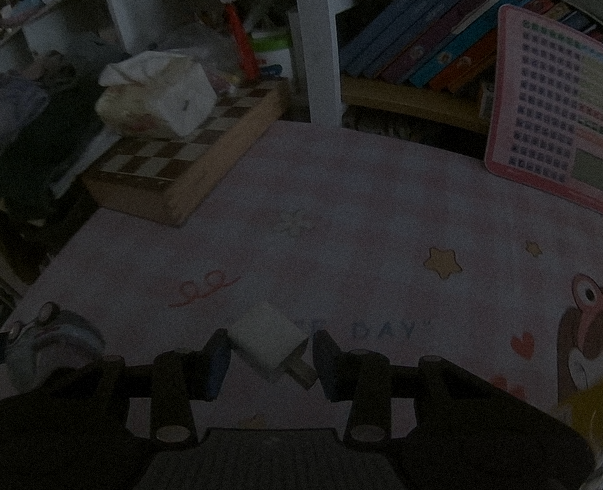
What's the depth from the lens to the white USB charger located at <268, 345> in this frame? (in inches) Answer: 5.0 inches from the camera.
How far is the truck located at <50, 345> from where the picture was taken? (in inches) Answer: Estimated at 4.6 inches.
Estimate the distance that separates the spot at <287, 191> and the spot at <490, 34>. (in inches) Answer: Straight line: 13.5 inches.
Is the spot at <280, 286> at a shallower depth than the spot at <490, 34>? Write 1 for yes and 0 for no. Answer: 1
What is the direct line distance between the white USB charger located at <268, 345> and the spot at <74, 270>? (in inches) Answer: Around 11.0 inches.
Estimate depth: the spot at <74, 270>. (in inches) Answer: 11.4 inches.
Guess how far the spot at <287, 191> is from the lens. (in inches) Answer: Looks like 13.5 inches.
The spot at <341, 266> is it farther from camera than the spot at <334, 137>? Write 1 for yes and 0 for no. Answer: 0
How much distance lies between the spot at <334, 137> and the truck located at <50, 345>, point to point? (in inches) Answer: It's about 14.9 inches.
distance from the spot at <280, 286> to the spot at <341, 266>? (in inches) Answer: Around 2.1 inches, point to point.
